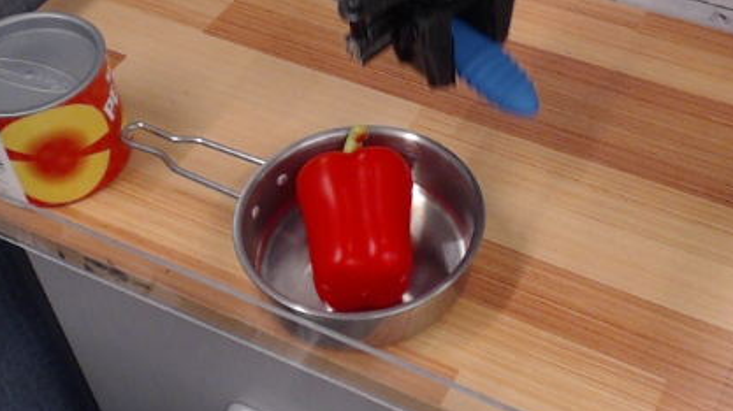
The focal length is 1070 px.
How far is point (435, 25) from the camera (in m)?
0.411
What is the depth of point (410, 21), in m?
0.409
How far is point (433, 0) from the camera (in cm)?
41.5
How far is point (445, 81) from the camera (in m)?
0.447
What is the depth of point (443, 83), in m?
0.446
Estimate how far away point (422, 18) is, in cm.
40.6
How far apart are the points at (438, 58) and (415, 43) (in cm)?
1.6
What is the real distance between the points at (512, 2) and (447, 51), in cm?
3.7
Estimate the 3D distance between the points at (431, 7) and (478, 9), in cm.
4.6
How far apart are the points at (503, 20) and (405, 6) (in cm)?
5.8
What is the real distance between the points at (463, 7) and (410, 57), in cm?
3.3
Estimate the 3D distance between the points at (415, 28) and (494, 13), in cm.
4.7
